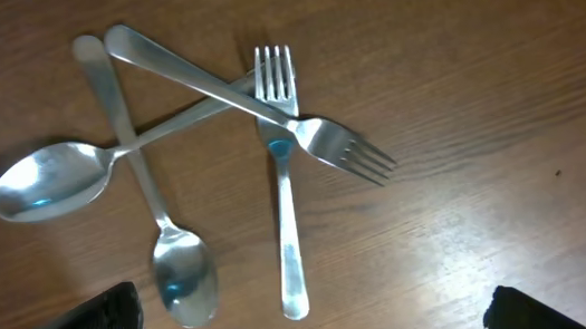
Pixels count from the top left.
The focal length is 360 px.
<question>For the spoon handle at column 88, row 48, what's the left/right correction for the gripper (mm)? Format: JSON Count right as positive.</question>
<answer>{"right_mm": -136}</answer>
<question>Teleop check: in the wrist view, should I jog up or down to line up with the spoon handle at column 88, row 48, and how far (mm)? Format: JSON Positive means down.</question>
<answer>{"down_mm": -48}</answer>
